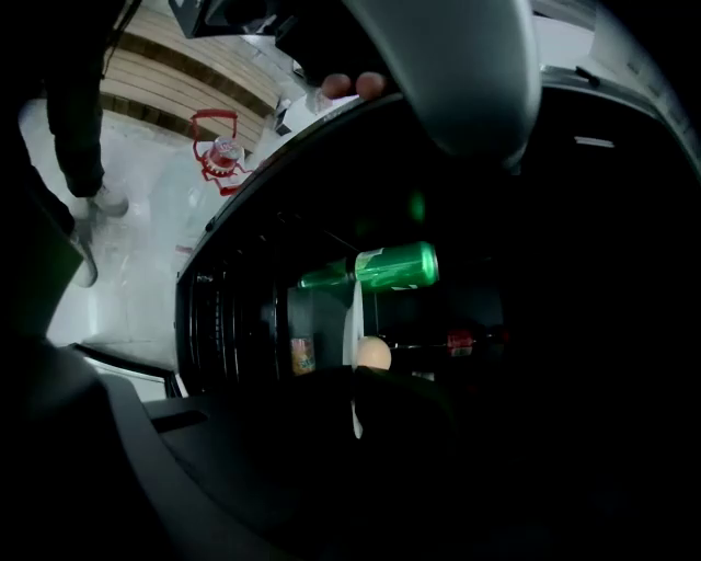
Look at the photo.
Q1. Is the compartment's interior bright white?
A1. No, the compartment's interior is dark, almost black.

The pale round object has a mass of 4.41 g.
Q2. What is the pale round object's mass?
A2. The pale round object's mass is 4.41 g.

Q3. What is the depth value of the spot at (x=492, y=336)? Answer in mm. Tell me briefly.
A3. It's about 262 millimeters away.

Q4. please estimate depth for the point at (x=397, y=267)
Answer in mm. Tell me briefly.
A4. Depth: 219 millimeters.

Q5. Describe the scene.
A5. A wide-angle view looks into a dark compartment holding a shiny green can, a pale round object and a few other items. Outside it, on the left, there is a light floor, a person's legs and a red-framed object. Much of the picture is in deep shadow.

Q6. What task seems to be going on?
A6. Handling items in a dark compartment

